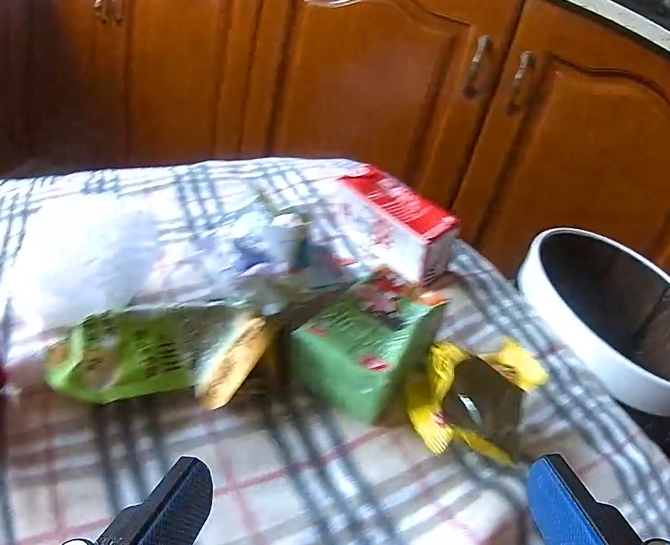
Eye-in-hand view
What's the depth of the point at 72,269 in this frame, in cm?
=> 19.4
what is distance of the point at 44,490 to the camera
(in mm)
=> 141
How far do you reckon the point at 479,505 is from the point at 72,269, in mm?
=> 218
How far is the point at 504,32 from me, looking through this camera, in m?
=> 0.597
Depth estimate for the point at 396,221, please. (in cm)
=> 27.5
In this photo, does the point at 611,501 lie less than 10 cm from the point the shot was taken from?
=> No
